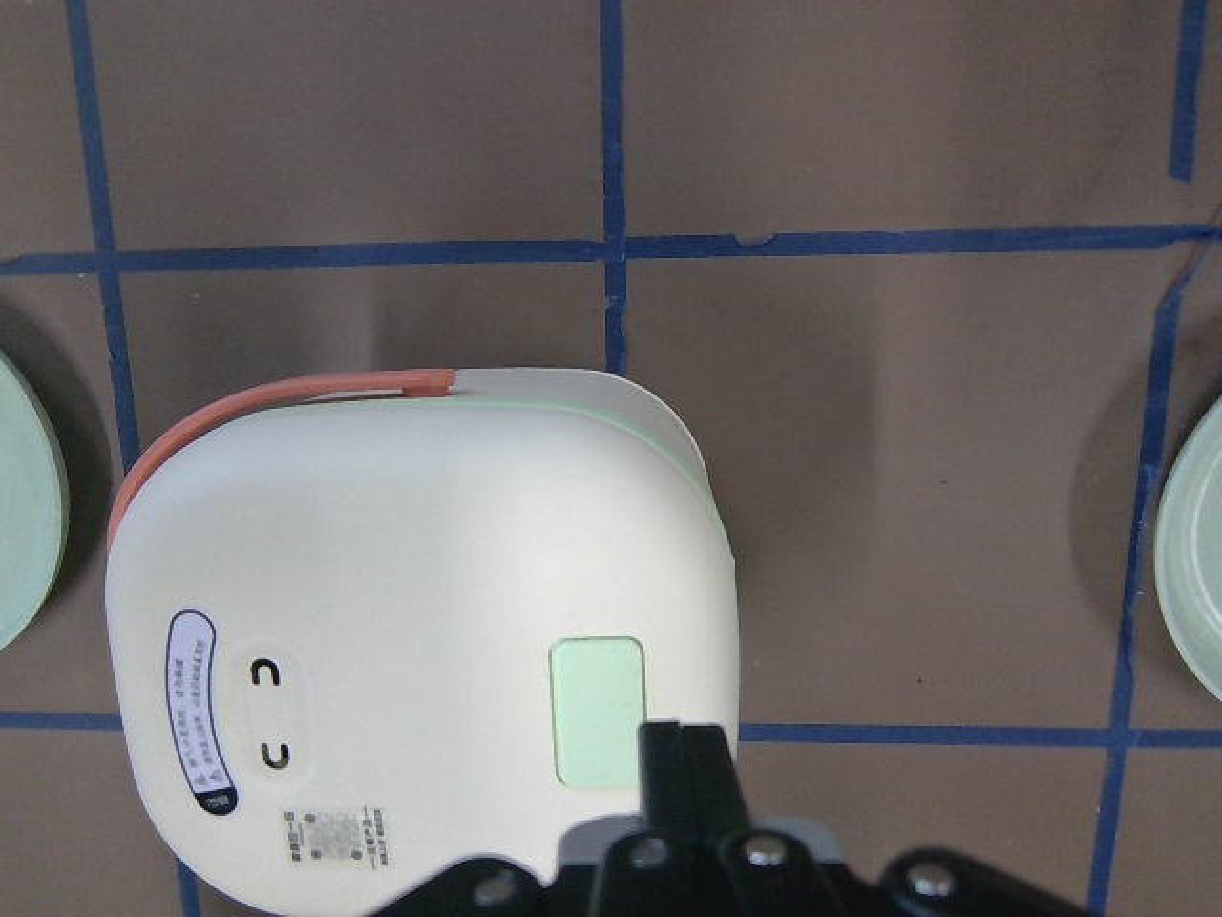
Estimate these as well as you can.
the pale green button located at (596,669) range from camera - 24 cm.
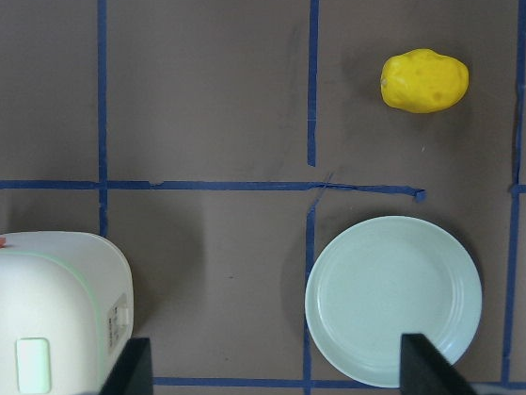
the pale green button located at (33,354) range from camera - 34 cm.
